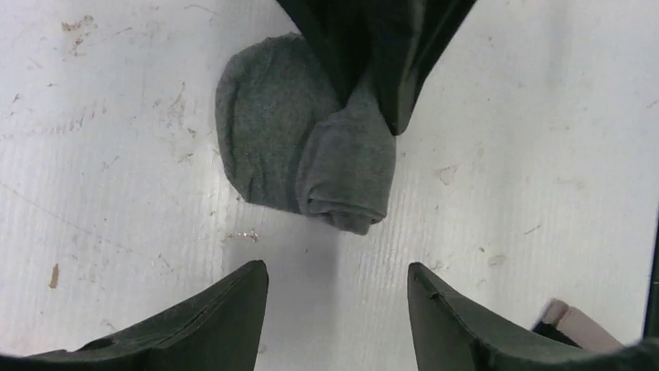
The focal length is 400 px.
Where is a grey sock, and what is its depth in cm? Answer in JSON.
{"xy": [307, 150], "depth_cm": 19.8}
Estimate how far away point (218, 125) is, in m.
0.203
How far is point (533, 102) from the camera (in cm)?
23.6
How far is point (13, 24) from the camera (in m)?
0.193
